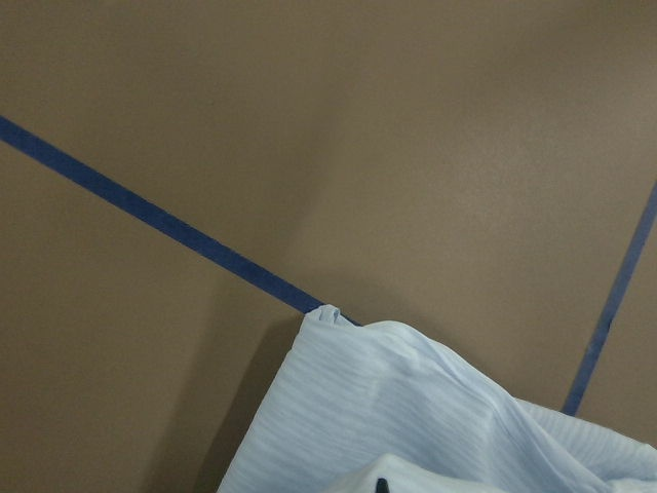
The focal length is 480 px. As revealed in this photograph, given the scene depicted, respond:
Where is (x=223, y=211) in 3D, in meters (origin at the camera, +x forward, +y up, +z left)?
(0.244, 0.020, 0.054)

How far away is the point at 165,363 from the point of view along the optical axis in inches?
9.16

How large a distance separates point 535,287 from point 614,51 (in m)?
0.164

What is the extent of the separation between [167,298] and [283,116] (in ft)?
0.366

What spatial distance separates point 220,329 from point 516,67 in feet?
0.757

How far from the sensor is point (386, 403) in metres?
0.235

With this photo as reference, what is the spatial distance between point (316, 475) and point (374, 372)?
2.16 inches

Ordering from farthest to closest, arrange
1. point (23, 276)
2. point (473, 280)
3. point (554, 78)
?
point (554, 78)
point (473, 280)
point (23, 276)

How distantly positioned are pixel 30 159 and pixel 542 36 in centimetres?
29.6

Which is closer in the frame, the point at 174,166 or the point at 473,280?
the point at 174,166

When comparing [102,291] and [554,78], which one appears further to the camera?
[554,78]

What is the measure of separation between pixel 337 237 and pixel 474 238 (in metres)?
0.081

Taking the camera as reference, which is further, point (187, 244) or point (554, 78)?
point (554, 78)

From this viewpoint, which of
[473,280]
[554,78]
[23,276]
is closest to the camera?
[23,276]

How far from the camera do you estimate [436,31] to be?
0.915ft

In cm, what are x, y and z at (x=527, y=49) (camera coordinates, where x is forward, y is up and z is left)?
(29.1, 12.2, -12.1)

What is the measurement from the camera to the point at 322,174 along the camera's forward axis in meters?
0.257

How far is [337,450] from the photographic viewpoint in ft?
0.749

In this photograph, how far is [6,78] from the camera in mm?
226

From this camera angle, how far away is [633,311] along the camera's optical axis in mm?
296

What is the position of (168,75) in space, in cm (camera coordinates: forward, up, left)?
(24.2, 8.8, 8.1)

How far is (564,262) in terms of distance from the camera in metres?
0.287

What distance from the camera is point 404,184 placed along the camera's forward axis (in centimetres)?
26.7
